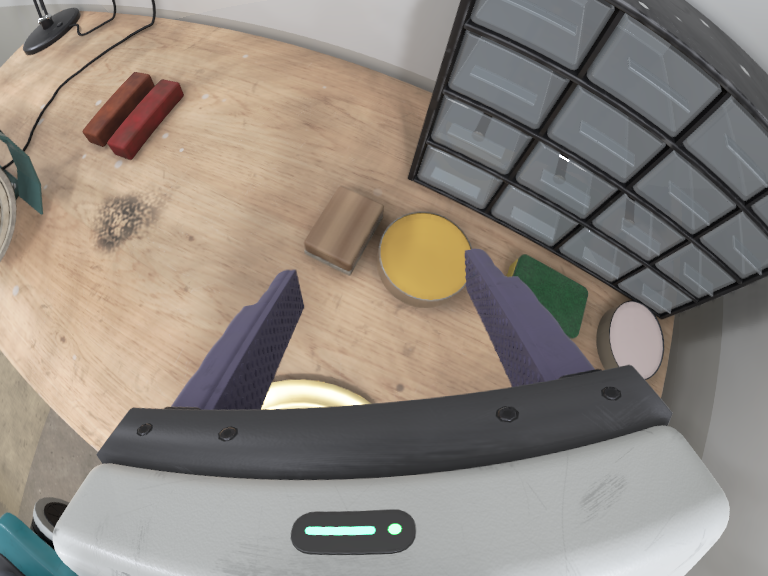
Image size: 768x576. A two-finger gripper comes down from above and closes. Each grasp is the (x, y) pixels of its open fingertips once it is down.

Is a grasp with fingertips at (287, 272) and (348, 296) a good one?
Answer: No

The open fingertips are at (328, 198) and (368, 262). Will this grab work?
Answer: Yes

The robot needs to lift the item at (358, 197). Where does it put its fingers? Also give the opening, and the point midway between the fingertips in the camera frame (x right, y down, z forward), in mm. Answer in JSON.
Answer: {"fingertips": [[314, 217], [376, 248]], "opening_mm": 76, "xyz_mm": [-42, -59, 401]}

